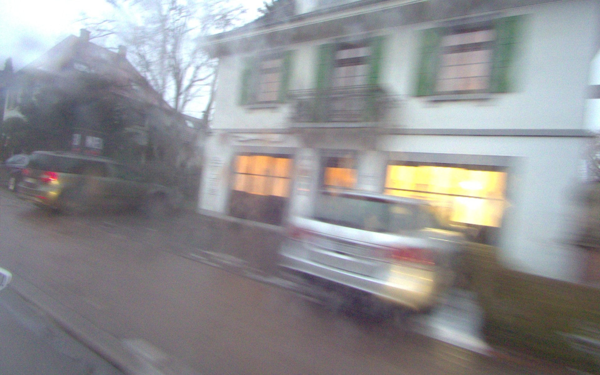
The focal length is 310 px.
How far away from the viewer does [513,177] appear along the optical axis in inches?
269

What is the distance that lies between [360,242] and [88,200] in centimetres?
839

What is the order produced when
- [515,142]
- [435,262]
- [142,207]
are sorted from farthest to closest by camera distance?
1. [142,207]
2. [515,142]
3. [435,262]

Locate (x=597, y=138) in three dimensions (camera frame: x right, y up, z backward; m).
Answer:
(6.11, 1.14, -6.35)

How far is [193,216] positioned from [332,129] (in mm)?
5721

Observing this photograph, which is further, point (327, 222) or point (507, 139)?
point (507, 139)

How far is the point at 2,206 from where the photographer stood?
8.55 metres

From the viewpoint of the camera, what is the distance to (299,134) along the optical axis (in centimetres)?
915

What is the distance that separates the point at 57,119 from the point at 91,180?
32.8 ft

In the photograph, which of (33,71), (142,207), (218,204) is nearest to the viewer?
(142,207)

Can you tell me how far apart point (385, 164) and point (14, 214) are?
9594mm

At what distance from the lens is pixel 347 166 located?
9.21 meters

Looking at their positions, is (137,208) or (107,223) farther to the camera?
(137,208)

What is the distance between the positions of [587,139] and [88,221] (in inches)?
446

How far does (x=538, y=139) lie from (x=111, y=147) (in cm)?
1906

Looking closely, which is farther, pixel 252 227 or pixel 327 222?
pixel 252 227

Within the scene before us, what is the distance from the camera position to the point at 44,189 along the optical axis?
25.5 feet

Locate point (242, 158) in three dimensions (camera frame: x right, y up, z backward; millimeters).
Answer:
(-2219, 1359, -11582)

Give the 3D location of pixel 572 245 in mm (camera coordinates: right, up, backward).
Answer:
(4601, -818, -5240)

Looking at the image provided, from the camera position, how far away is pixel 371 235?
3437 millimetres

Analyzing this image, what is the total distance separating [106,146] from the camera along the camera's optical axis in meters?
17.2

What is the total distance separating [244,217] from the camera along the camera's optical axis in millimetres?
10724

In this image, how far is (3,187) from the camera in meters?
12.9
